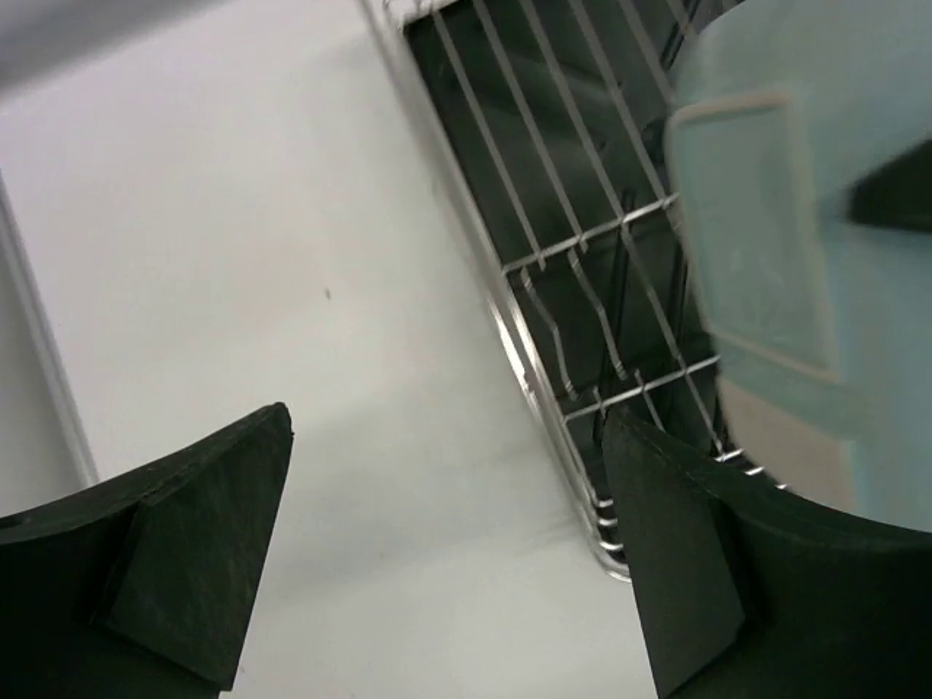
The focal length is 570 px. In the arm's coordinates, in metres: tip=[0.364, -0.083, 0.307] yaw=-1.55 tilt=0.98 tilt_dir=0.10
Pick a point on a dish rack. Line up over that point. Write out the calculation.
Dish rack: at (548, 91)
Going straight down, the gripper lands at: (508, 412)
Error right in the picture ≈ 0.035 m
Error up in the picture ≈ 0.225 m
Picture right, in the arm's axes = (cos(yaw), sin(yaw)) = (cos(-1.55), sin(-1.55)) = (0.021, -1.000)
Picture up, in the arm's axes = (-sin(yaw), cos(yaw)) = (1.000, 0.021)
Move = error right · picture right + error up · picture up = 0.035 · (0.021, -1.000) + 0.225 · (1.000, 0.021) = (0.226, -0.030) m
Goal = tip + move = (0.364, -0.083) + (0.226, -0.030) = (0.590, -0.113) m
Distance to move = √(0.226² + (-0.030)²) = 0.228 m
Already lined up (within 0.02 m)? 0.228 ≥ 0.02, so no
